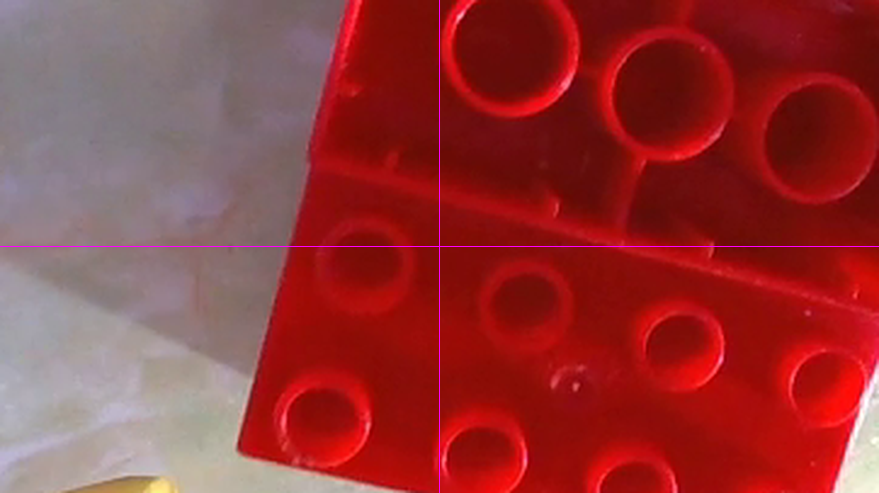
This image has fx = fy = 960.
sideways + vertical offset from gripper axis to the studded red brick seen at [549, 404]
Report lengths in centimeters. 0.1 cm left / 0.3 cm up
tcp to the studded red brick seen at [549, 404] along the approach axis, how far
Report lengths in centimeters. 0.6 cm
